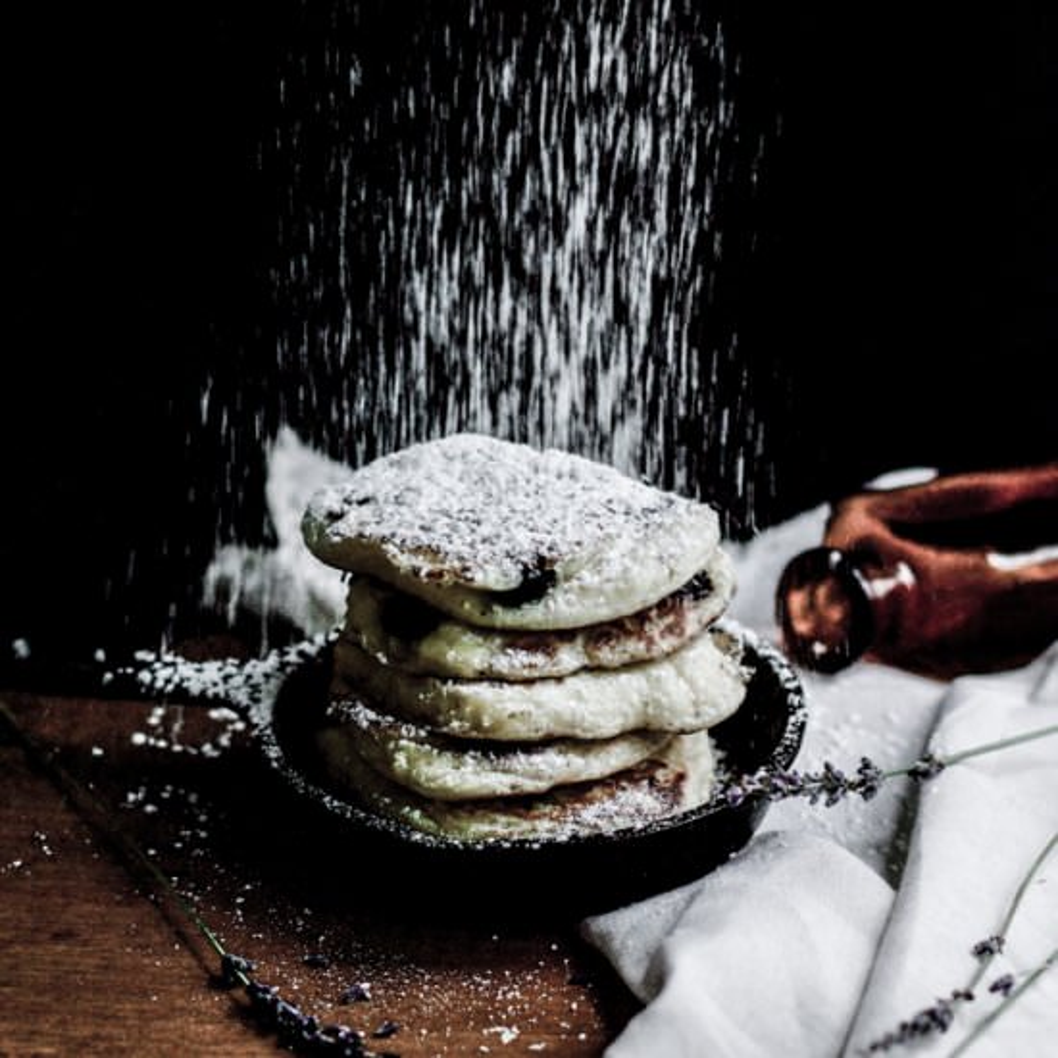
How much length does the top pancake located at x=510, y=533 have?
1) 0.9 in 2) 1.8 in 3) 3.9 in
-> 3
How about the stack of pancake located at x=522, y=643, does it exceed 9 in across?
1) Yes 2) No
-> 2
How much jaw opening does the cast iron skillet require?
1) 8.3 in 2) 15.7 in 3) 4.3 in
-> 3
